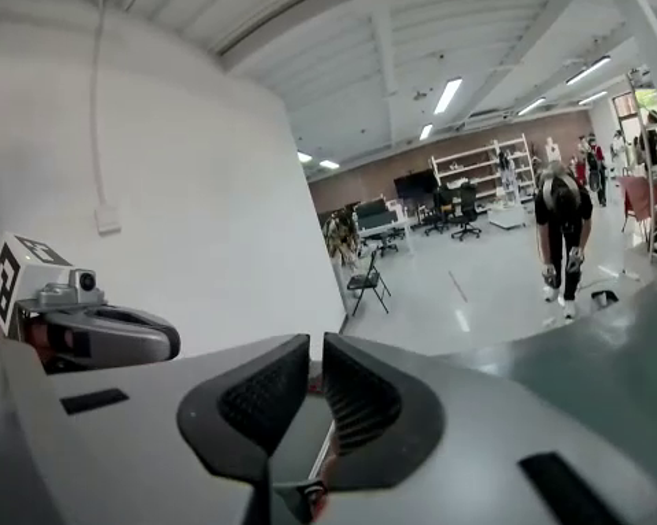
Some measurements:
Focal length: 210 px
- From the camera, how far is pixel 221,177? Reply in plain English.
- Pixel 221,177 sits 1.08 metres from the camera.
- Pixel 240,80 is how far from pixel 148,107? Reply in plain English.
- The actual distance between pixel 148,107 and pixel 240,80 is close to 1.09 metres.
- Q: distance between pixel 150,211 and pixel 221,177? Reply in plain English.
- distance from pixel 150,211 to pixel 221,177 is roughly 0.51 metres
- Hey, which is nearer the camera, pixel 443,170 or pixel 148,107? Reply in plain English.
- Between pixel 443,170 and pixel 148,107, the one more in the foreground is pixel 148,107.
- Does the gap between the lens and pixel 240,80 exceed 2.7 metres?
- No
- How much farther away does pixel 394,310 sit than pixel 250,133? Reply in plain English.
- The range offset of pixel 394,310 beyond pixel 250,133 is 1.20 metres.
- Depth reading at pixel 150,211? Reply in plain English.
- Pixel 150,211 appears at a camera distance of 0.69 metres.
- how far between pixel 394,310 and pixel 250,133
Reply in plain English.
- The vector from pixel 394,310 to pixel 250,133 has a length of 2.48 metres.
